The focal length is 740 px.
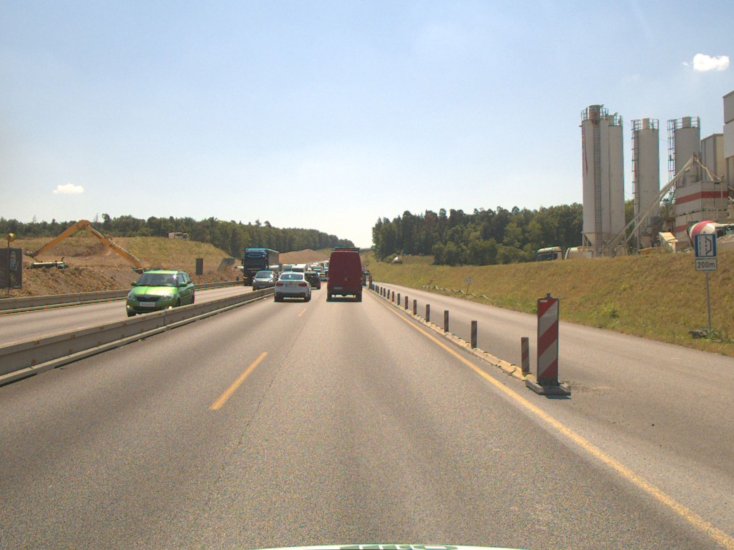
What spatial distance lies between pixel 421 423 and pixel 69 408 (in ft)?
12.9

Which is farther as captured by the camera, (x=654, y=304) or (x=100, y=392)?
(x=654, y=304)

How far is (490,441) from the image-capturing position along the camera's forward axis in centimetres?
694

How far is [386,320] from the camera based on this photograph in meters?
24.3

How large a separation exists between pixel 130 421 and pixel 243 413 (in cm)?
119

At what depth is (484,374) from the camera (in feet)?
37.6

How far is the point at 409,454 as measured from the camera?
20.9ft

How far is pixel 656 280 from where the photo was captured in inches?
1241

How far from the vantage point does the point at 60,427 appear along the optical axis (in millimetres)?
7299

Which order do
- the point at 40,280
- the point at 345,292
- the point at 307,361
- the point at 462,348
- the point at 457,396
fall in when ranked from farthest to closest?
the point at 40,280 → the point at 345,292 → the point at 462,348 → the point at 307,361 → the point at 457,396

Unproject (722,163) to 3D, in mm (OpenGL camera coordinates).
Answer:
(35094, 10469, -73421)

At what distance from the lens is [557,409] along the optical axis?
8.54m

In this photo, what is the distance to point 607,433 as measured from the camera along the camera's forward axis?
24.1ft

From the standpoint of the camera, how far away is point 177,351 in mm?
14432

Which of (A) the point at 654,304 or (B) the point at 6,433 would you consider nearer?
(B) the point at 6,433

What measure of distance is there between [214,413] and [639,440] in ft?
14.4

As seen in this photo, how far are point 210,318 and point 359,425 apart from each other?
17.4 meters

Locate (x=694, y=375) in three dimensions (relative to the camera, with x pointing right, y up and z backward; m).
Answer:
(5.20, -1.52, -11.81)

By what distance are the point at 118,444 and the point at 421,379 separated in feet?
17.2

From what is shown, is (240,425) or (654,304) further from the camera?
(654,304)

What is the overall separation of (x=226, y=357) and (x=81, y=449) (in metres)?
7.08

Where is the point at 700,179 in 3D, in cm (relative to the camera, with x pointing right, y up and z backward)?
(3053, 828, -6802)

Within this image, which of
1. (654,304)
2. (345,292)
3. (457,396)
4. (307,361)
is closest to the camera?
(457,396)
